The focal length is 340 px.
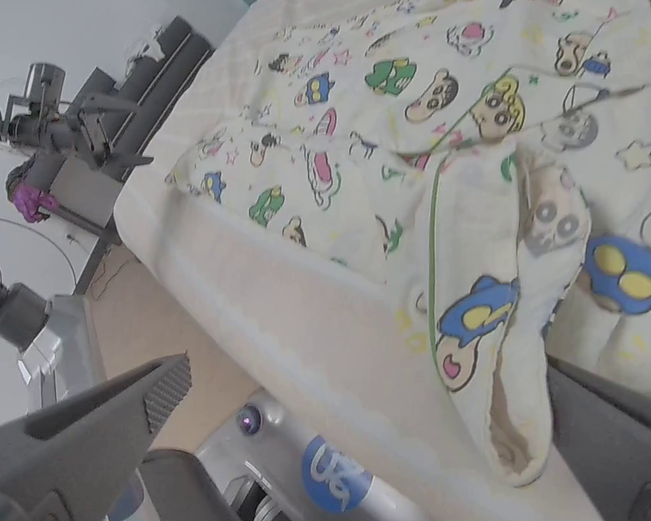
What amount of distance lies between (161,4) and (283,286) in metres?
2.50

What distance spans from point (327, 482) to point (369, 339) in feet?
0.87

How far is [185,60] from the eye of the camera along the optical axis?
6.403 ft

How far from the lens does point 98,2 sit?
4.999 feet

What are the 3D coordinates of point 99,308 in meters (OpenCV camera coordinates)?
(-1.417, 0.352, 1.935)

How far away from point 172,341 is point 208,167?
1080mm

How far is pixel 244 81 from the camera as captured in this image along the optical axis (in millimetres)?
574

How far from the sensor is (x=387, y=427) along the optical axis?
0.19 meters

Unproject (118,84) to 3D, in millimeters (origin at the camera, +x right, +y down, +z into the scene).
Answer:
(-1432, -1127, 1875)

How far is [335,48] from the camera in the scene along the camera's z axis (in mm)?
364

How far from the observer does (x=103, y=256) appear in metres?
2.25

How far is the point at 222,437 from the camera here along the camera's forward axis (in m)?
0.52

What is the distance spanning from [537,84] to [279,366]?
278 millimetres

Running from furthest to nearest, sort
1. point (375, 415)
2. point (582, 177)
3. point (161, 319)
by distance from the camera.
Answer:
point (161, 319) → point (375, 415) → point (582, 177)

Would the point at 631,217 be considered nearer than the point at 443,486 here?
Yes

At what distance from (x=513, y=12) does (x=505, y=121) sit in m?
0.11

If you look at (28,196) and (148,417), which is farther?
(28,196)

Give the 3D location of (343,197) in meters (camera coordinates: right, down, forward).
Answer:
(0.014, -0.047, 0.253)

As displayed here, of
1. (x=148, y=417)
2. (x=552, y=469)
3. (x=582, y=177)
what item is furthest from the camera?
(x=582, y=177)

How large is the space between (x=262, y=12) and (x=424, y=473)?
103.1cm

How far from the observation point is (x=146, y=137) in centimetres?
196.6

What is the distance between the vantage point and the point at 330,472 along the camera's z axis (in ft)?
1.24

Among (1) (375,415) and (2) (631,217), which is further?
(1) (375,415)
